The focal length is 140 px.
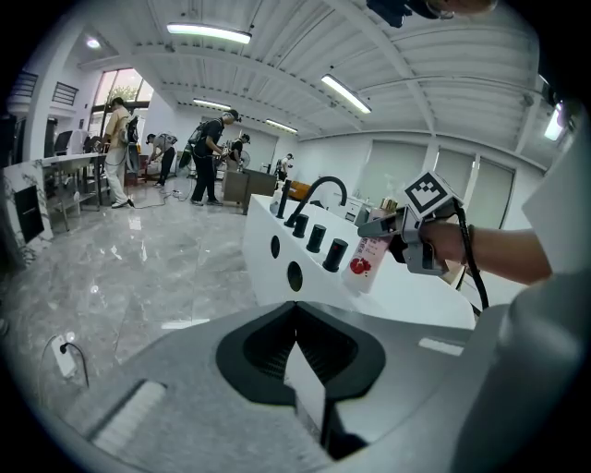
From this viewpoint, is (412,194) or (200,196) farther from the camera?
(200,196)

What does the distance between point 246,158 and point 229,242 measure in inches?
198.62

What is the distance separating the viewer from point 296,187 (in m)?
5.42

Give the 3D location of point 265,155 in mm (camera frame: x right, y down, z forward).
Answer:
(-1210, -3332, 5376)

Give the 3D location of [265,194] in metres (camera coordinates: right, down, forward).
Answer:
(-0.489, -0.683, 2.302)

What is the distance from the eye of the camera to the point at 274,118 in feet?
13.47

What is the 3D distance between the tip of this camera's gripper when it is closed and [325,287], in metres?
0.27

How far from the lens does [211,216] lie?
185.3cm

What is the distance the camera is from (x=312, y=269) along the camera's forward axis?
0.40 m

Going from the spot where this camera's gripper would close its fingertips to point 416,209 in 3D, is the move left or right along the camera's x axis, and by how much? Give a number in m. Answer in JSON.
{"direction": "right", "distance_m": 0.182}

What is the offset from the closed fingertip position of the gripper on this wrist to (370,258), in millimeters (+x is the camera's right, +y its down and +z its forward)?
(155, -2, 164)

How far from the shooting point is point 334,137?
4.30 meters

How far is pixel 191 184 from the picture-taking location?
350.1cm

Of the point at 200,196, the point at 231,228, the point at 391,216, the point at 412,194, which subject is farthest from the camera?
the point at 200,196

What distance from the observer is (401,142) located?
2525mm

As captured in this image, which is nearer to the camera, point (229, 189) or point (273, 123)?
point (229, 189)

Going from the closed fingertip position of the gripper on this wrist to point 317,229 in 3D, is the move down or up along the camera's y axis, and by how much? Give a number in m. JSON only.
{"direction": "up", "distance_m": 0.068}

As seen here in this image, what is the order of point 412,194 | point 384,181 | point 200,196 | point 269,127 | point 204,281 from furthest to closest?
point 269,127
point 384,181
point 200,196
point 204,281
point 412,194

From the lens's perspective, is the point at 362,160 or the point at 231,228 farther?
the point at 362,160

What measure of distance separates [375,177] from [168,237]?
4.22m

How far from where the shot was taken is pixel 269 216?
2.381 ft

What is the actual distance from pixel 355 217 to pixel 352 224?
225.2cm

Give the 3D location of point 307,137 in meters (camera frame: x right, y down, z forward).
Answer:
(0.559, -4.231, 5.332)

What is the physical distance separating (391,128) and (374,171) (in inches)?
45.78

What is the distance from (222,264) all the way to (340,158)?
4600mm

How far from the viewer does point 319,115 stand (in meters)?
3.38

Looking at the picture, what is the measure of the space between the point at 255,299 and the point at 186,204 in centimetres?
216.8
